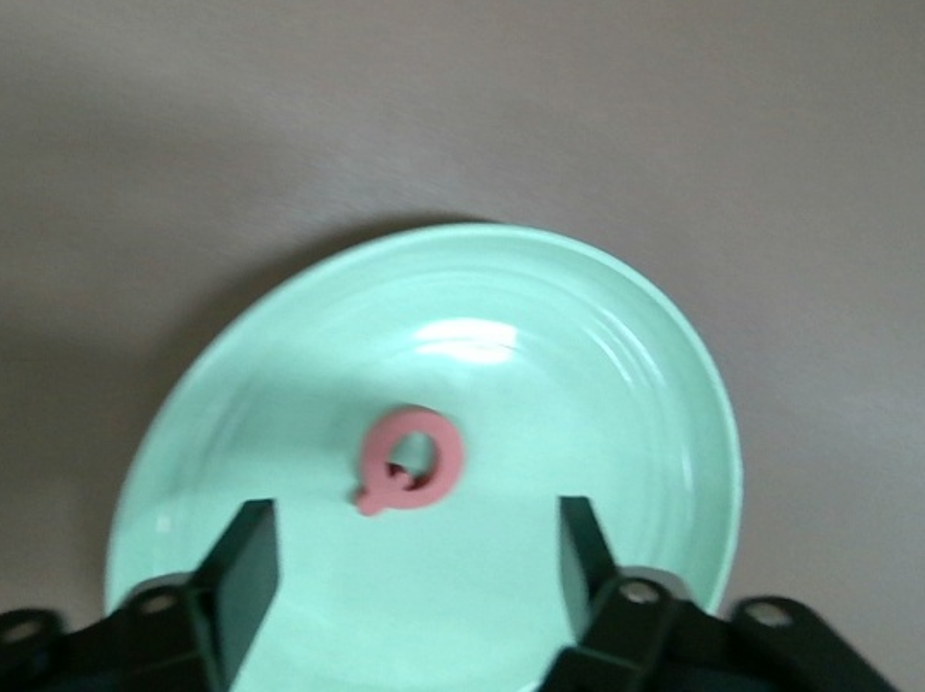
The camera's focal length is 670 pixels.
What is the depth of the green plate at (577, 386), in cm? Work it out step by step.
Physical span ≈ 18.3 cm
Edge pixels: (136, 457), (738, 457)
Span in pixels = 738 − 136 = 602 px
Distance = focal length × physical span / span in pixels = 670 × 18.3 / 602 = 20.4 cm
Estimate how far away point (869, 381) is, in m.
0.28
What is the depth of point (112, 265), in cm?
17.9
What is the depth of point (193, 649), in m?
0.09
